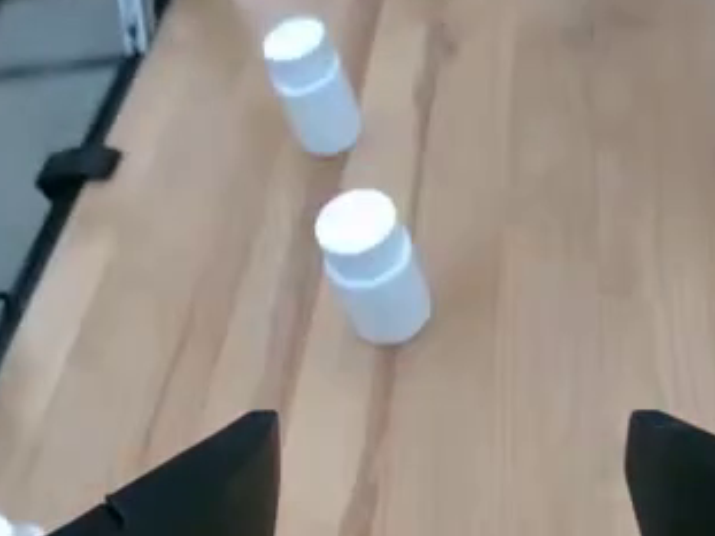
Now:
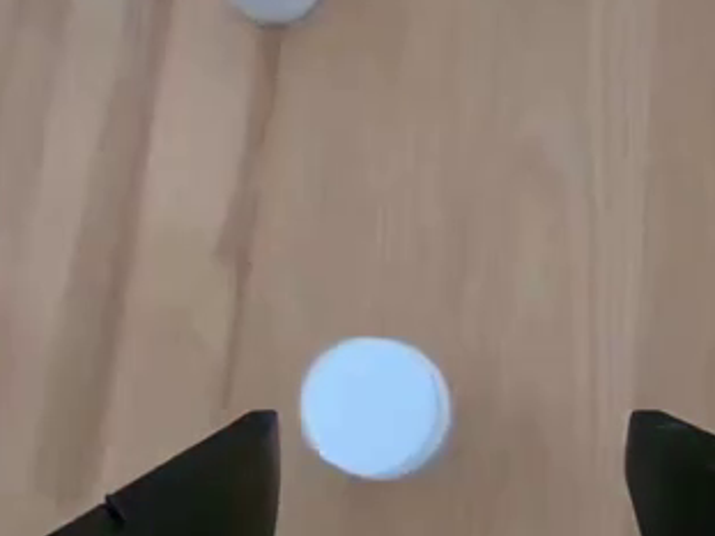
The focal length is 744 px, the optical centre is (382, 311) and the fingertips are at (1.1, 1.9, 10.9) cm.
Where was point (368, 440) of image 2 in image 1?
out of view
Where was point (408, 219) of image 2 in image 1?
[511, 503]
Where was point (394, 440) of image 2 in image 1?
out of view
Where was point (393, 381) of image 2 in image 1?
out of view
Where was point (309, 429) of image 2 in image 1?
out of view
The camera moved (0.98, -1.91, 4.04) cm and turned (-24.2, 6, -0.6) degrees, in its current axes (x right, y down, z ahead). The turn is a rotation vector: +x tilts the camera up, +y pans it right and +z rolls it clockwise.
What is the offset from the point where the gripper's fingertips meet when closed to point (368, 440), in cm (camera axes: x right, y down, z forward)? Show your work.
Match in image 1: out of view, so can't triangulate
Depth ≈ 19.4 cm
Right of the camera = (x - centre x) * depth / focal length = (368 - 382) * 19.4 / 744 = -0.4 cm
Down from the camera = (y - centre y) * depth / focal length = (440 - 311) * 19.4 / 744 = 3.4 cm
From the fingertips = (right, down, depth) - fingertips = (-0.4, 3.4, 19.4) - (1.1, 1.9, 10.9) = (-1.5, 1.5, 8.5) cm
Between the fingers? no
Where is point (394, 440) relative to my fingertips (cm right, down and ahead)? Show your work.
Match in image 1: out of view, so can't triangulate
Depth ≈ 19.3 cm
Right of the camera = (x - centre x) * depth / focal length = (394 - 382) * 19.3 / 744 = 0.3 cm
Down from the camera = (y - centre y) * depth / focal length = (440 - 311) * 19.3 / 744 = 3.3 cm
From the fingertips = (right, down, depth) - fingertips = (0.3, 3.3, 19.3) - (1.1, 1.9, 10.9) = (-0.8, 1.4, 8.4) cm
Between the fingers? no
